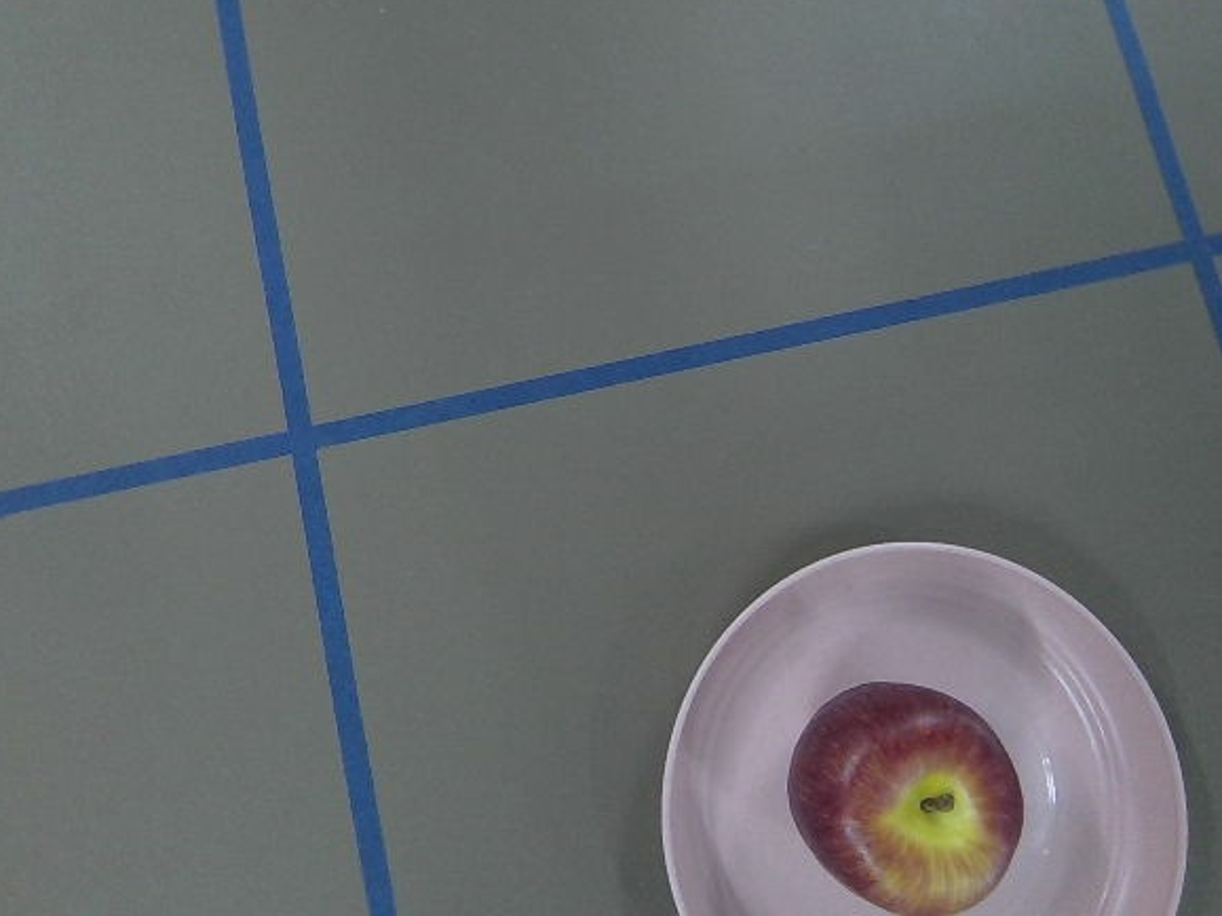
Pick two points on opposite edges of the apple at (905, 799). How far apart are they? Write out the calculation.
True size ≈ 7.1 cm
Edges: (831, 873), (982, 723)
Size in pixels = √((982 − 831)² + (873 − 723)²) = 213 px
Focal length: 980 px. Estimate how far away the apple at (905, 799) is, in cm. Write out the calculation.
Distance from the camera = focal length × true size / size in pixels = 980 × 7.1 / 213 = 32.7 cm
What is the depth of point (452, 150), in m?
0.432
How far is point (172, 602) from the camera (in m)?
0.394
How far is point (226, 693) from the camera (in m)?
0.388
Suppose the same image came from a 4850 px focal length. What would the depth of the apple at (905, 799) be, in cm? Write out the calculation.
Distance from the camera = focal length × true size / size in pixels = 4850 × 7.1 / 213 = 161.7 cm
